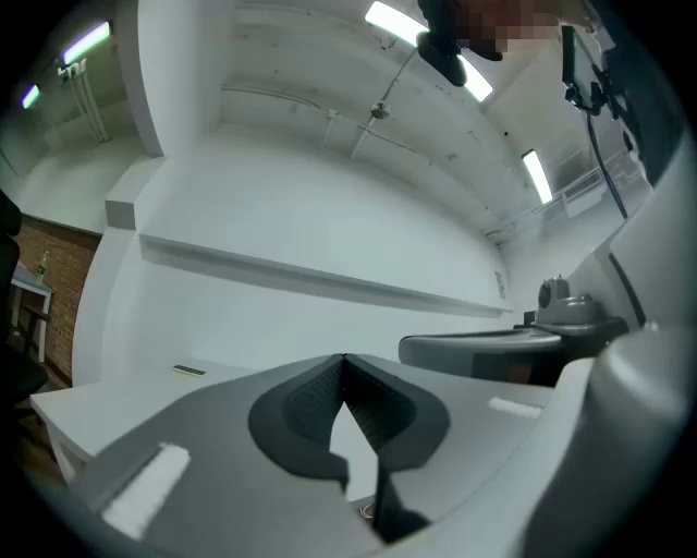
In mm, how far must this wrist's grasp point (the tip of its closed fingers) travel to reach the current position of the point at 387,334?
1399

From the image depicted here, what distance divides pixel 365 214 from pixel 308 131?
133.3 centimetres

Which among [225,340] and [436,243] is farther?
[436,243]

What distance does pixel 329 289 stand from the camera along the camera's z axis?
134.4 cm

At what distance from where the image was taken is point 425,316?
5.262ft

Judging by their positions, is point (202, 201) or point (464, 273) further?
point (464, 273)

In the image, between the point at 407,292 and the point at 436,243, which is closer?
the point at 407,292

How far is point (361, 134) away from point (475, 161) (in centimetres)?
172.8

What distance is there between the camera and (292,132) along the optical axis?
161.8cm

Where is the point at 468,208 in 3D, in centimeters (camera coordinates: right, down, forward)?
(221.5, -121.6, 245.5)

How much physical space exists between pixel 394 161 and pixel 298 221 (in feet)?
5.545

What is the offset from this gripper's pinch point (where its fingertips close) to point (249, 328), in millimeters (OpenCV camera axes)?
(-678, 314, 911)

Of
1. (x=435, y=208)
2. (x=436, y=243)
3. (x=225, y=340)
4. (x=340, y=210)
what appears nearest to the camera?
(x=225, y=340)

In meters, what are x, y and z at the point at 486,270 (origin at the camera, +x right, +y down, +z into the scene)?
(2.465, -0.088, 2.390)

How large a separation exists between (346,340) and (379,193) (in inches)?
66.02

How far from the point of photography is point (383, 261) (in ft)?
4.850

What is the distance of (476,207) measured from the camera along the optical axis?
2389 millimetres

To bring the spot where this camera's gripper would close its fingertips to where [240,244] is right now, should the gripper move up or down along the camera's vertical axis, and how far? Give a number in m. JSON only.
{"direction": "up", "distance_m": 0.272}

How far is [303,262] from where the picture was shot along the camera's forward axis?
3.851 ft

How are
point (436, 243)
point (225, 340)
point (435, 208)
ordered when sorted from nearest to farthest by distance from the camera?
point (225, 340)
point (436, 243)
point (435, 208)

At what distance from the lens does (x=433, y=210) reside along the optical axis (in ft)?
7.401

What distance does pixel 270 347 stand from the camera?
3.385 ft

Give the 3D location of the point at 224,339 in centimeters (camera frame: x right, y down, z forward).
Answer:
(-82.5, 43.4, 92.9)

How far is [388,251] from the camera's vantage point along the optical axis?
1.551 m

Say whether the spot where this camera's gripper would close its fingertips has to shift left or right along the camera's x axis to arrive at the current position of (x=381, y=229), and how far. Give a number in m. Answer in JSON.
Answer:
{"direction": "right", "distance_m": 0.354}

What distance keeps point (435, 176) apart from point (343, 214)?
5.626 ft

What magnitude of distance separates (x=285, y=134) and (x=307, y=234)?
1.559 m
